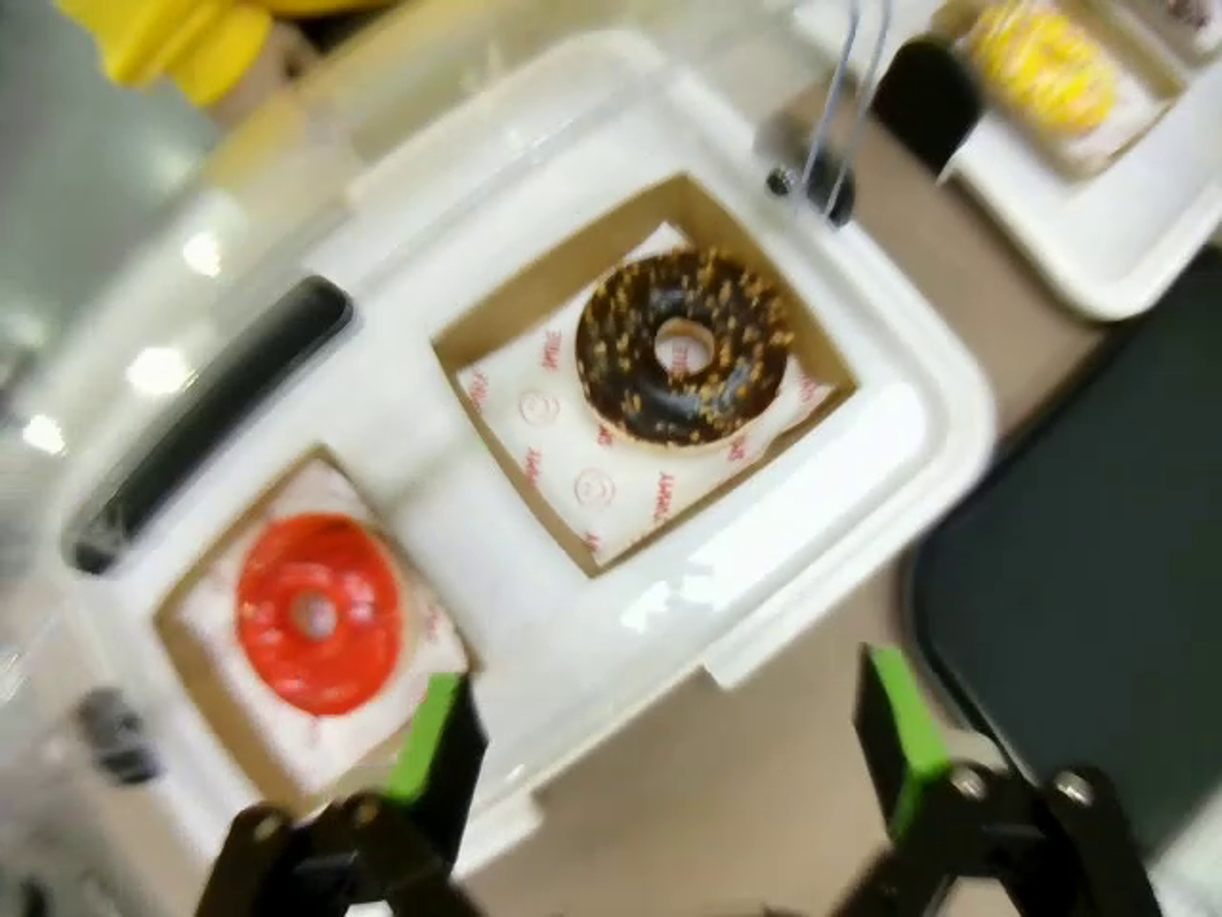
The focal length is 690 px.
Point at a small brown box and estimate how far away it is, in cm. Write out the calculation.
Position in the image: (676, 201)
Edges: (500, 467), (780, 273)
Size in pixels = sqrt((780 - 500)^2 + (467 - 273)^2) = 341 px
Actual size: about 15.0 cm
Depth = focal length * actual size / size in pixels = 690 * 15.0 / 341 = 30.4 cm
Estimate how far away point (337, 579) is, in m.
0.283
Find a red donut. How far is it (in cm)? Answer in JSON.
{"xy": [319, 616], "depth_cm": 29.3}
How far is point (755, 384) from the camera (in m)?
0.280
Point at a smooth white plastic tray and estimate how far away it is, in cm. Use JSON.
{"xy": [1110, 237], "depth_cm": 30.2}
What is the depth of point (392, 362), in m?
0.334
